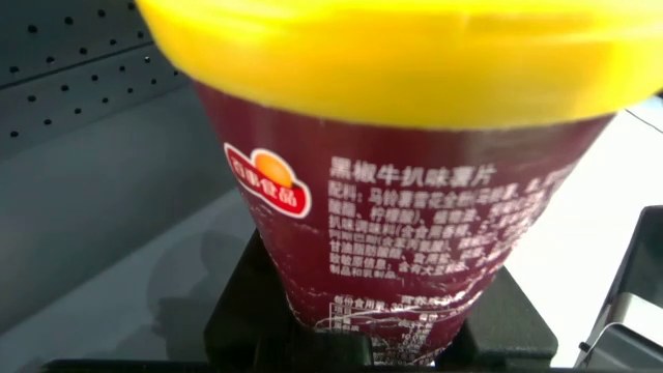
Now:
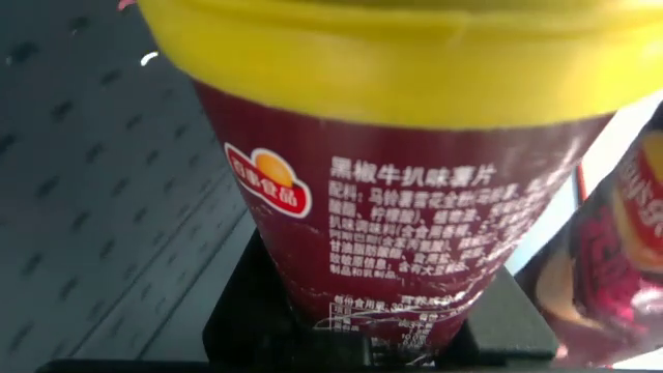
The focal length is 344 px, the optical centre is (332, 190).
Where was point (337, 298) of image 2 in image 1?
on the gripper
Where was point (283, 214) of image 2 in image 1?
on the gripper
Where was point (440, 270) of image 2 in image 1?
on the gripper
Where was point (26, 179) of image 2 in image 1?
out of view
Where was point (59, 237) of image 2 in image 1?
out of view
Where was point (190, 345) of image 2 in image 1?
[181, 103]
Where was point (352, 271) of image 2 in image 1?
on the gripper
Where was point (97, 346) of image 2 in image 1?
[130, 62]
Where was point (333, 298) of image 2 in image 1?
on the gripper
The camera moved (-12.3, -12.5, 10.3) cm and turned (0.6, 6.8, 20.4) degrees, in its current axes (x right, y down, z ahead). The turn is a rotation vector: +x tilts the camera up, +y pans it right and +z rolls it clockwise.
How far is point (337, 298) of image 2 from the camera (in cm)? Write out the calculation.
Match in image 1: it moves with the camera, so can't triangulate
Estimated depth ≈ 6.0 cm
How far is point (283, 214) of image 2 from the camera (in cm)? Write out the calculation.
Match in image 1: it moves with the camera, so can't triangulate
Estimated depth ≈ 5.0 cm
